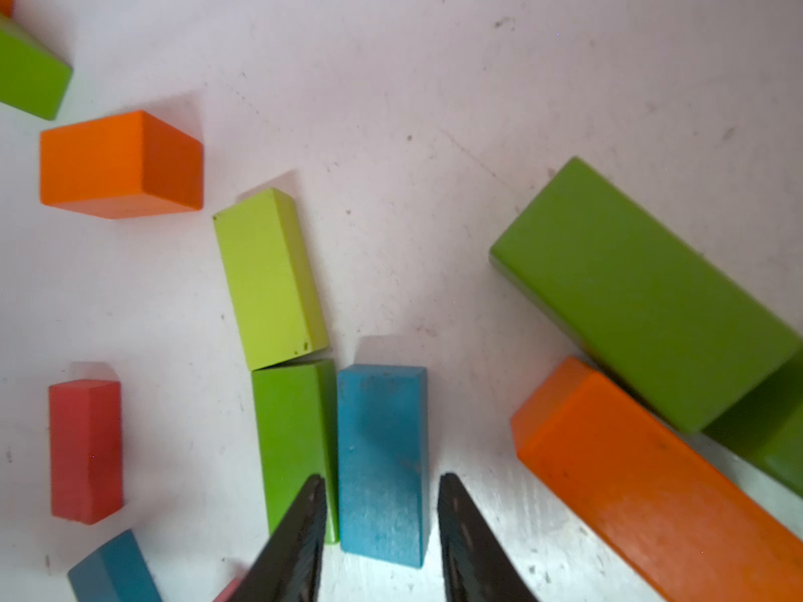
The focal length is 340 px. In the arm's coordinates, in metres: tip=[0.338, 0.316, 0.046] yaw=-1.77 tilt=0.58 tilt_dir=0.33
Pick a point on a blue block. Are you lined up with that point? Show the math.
Blue block: at (383, 394)
Spot straight below the gripper: (405, 463)
Gap right in the picture ≈ -0.007 m
Gap up in the picture ≈ 0.022 m
Picture right, in the arm's axes = (cos(yaw), sin(yaw)) = (cos(-1.77), sin(-1.77)) = (-0.198, -0.980)
Picture up, in the arm's axes = (-sin(yaw), cos(yaw)) = (0.980, -0.198)
Move = gap right × picture right + gap up × picture up = -0.007 × (-0.198, -0.980) + 0.022 × (0.980, -0.198) = (0.023, 0.003) m
New position = tip + move = (0.338, 0.316) + (0.023, 0.003) = (0.361, 0.319) m
Distance to move = √(0.023² + 0.003²) = 0.023 m
Lined up (within 0.02 m)? 0.023 ≥ 0.02, so no
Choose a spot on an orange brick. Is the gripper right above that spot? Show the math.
Orange brick: at (704, 544)
Spot straight below the gripper: (405, 463)
Gap right in the picture ≈ 0.075 m
Gap up in the picture ≈ 0.000 m
Picture right, in the arm's axes = (cos(yaw), sin(yaw)) = (cos(-1.77), sin(-1.77)) = (-0.198, -0.980)
Picture up, in the arm's axes = (-sin(yaw), cos(yaw)) = (0.980, -0.198)
Move = gap right × picture right + gap up × picture up = 0.075 × (-0.198, -0.980) + 0.000 × (0.980, -0.198) = (-0.015, -0.073) m
New position = tip + move = (0.338, 0.316) + (-0.015, -0.073) = (0.323, 0.243) m
Distance to move = √((-0.015)² + (-0.073)²) = 0.075 m
Lined up (within 0.02 m)? 0.075 ≥ 0.02, so no
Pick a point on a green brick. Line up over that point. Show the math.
Green brick: at (654, 312)
Spot straight below the gripper: (405, 463)
Gap right in the picture ≈ 0.065 m
Gap up in the picture ≈ 0.048 m
Picture right, in the arm's axes = (cos(yaw), sin(yaw)) = (cos(-1.77), sin(-1.77)) = (-0.198, -0.980)
Picture up, in the arm's axes = (-sin(yaw), cos(yaw)) = (0.980, -0.198)
Move = gap right × picture right + gap up × picture up = 0.065 × (-0.198, -0.980) + 0.048 × (0.980, -0.198) = (0.034, -0.073) m
New position = tip + move = (0.338, 0.316) + (0.034, -0.073) = (0.372, 0.243) m
Distance to move = √(0.034² + (-0.073)²) = 0.081 m
Lined up before the move (within 0.02 m)? 0.081 ≥ 0.02, so no
